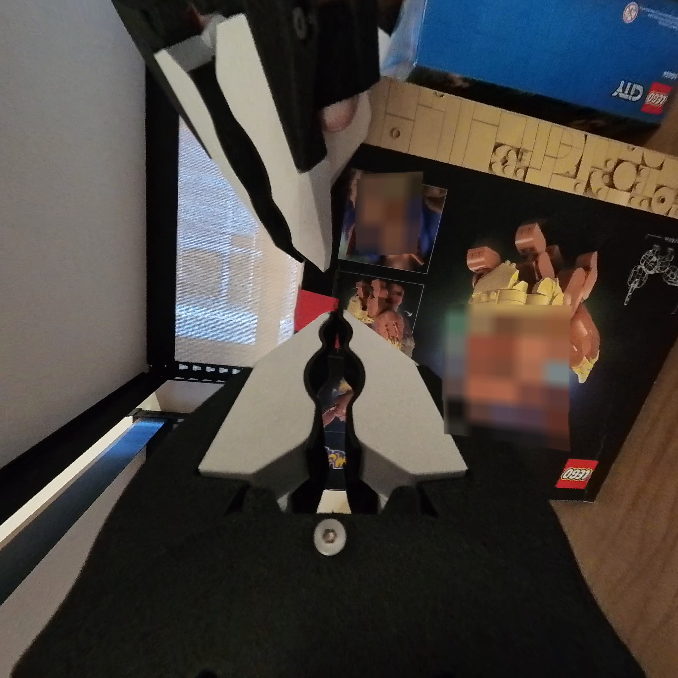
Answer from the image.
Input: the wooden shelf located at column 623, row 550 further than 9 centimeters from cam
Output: yes
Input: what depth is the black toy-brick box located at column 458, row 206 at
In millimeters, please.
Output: Roughly 167 millimeters.
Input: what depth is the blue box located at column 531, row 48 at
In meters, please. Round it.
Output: Roughly 0.21 meters from the viewpoint.
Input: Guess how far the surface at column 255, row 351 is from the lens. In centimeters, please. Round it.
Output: Looks like 68 centimeters.
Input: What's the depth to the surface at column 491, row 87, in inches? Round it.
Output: It's about 9 inches away.
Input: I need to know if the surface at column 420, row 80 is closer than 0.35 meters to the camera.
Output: yes
